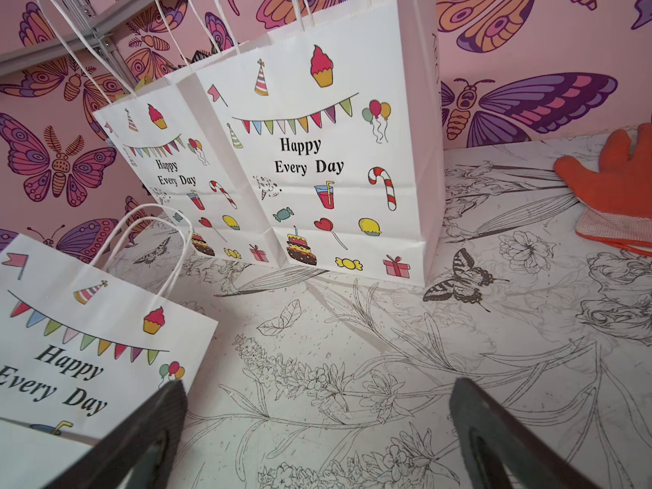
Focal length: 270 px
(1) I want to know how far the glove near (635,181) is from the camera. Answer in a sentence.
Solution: The camera is separated from the glove near (635,181) by 34.2 cm.
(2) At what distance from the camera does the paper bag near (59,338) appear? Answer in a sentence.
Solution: The estimated depth of the paper bag near (59,338) from the camera is 23.6 cm.
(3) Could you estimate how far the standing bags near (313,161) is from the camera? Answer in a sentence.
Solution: The standing bags near (313,161) lie at roughly 27.8 cm from the camera.
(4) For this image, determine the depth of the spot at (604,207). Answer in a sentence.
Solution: The estimated depth of the spot at (604,207) from the camera is 33.6 cm.
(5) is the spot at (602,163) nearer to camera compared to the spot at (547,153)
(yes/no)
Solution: yes
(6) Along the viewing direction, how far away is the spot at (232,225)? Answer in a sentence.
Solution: The distance between the lens and the spot at (232,225) is 41.9 cm.
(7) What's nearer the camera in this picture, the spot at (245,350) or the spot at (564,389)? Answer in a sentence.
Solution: The nearer to the camera, of the spot at (245,350) and the spot at (564,389), is the spot at (564,389).
